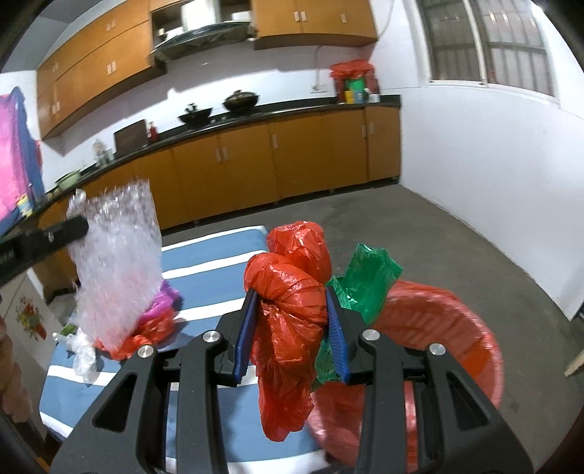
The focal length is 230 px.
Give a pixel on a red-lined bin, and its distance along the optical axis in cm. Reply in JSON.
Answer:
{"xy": [456, 328], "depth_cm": 25.9}

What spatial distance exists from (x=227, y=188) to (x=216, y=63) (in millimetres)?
1294

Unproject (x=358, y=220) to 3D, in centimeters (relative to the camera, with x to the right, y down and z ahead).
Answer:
(46.3, -11.9, 151.0)

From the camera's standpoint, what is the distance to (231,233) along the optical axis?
0.555 metres

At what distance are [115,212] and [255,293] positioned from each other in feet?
0.448

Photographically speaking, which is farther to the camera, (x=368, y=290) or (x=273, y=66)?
(x=273, y=66)

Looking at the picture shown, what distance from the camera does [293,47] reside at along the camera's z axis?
5.305ft

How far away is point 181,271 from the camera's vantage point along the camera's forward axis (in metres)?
0.448

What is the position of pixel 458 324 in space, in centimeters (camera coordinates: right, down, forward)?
(25.6, 13.4, 25.6)

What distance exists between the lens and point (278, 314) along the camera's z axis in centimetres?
9.7

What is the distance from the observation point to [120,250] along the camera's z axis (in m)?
0.145

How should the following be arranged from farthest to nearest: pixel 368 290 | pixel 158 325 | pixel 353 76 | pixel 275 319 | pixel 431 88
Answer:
pixel 353 76 > pixel 431 88 > pixel 158 325 > pixel 368 290 > pixel 275 319

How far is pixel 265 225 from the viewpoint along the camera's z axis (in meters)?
1.626

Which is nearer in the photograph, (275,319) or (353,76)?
(275,319)

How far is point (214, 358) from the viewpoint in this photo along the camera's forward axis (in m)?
0.065

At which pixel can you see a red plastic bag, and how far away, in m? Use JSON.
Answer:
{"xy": [288, 306], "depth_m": 0.095}

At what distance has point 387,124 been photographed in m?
1.636

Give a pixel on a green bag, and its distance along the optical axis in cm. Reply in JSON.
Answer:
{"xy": [369, 277], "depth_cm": 12.4}

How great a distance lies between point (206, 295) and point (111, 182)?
1.797 m

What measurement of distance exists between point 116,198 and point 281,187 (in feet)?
5.488
